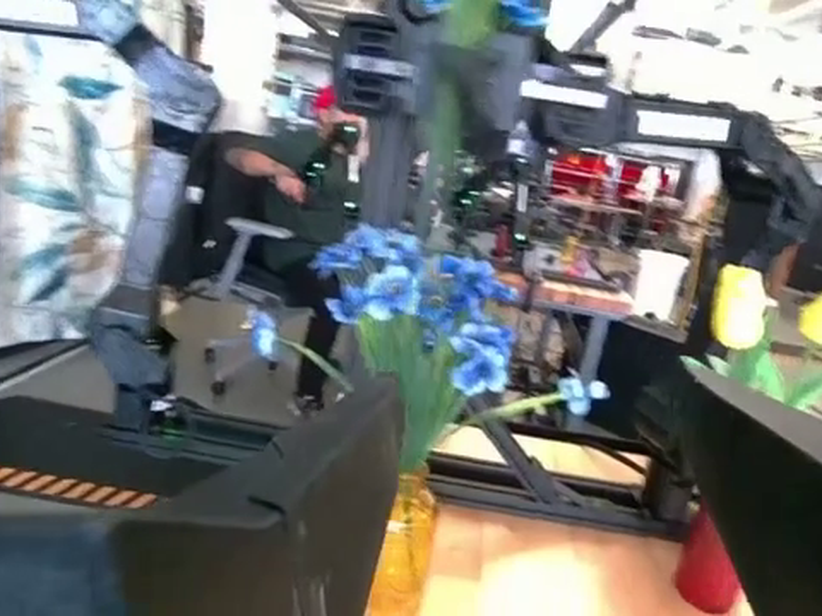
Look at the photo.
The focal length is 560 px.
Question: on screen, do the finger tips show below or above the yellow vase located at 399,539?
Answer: In the picture, the finger tips are above the yellow vase located at 399,539.

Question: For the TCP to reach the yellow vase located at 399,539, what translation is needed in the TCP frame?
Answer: Shift 2.8 inches to the left, 10.4 inches down and 9.5 inches forward.

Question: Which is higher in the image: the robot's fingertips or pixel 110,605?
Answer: The robot's fingertips are higher in the image.

